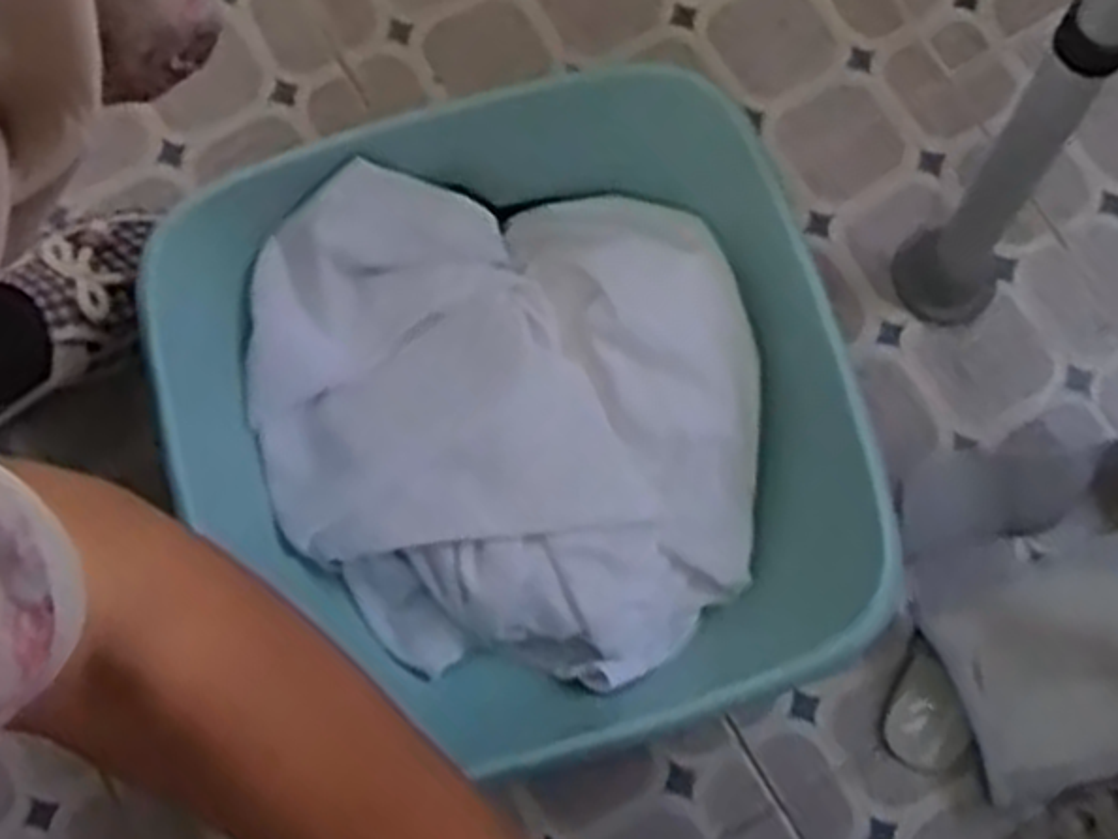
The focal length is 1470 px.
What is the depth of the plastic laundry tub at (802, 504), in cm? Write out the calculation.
Endpoints: (182, 515), (828, 298)
Real size ~ 34.3 cm
Apparent size = sqrt((828 - 182)**2 + (515 - 298)**2) = 681 px
Depth = focal length * real size / apparent size = 1470 * 34.3 / 681 = 74.0 cm
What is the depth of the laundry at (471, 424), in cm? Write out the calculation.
Endpoints: (433, 182), (433, 676)
Real size ~ 25.2 cm
Apparent size = 676 - 182 = 494 px
Depth = focal length * real size / apparent size = 1470 * 25.2 / 494 = 75.0 cm
